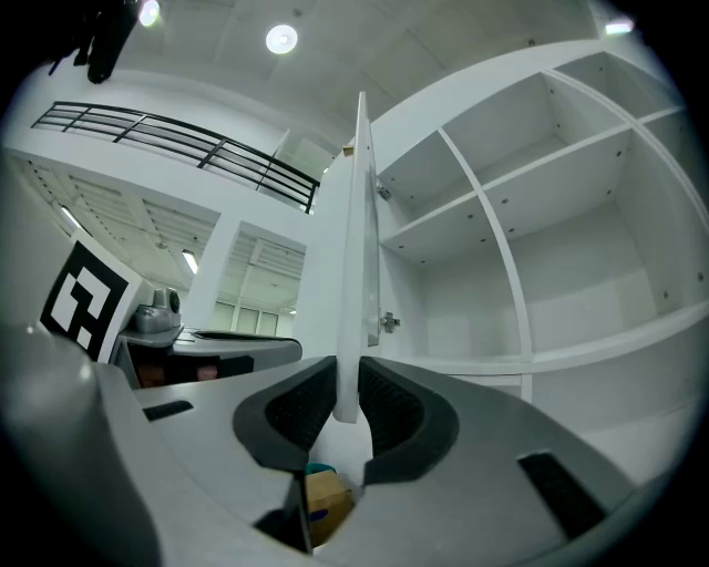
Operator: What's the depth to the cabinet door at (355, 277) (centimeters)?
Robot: About 11.9 cm.
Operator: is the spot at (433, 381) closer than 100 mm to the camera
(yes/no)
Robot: Yes.
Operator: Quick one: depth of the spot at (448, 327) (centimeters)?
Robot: Depth: 45.8 cm.
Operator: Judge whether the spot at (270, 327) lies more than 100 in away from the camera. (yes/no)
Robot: Yes.
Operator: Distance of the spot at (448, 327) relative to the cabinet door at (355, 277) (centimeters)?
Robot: Looks like 47.4 cm.
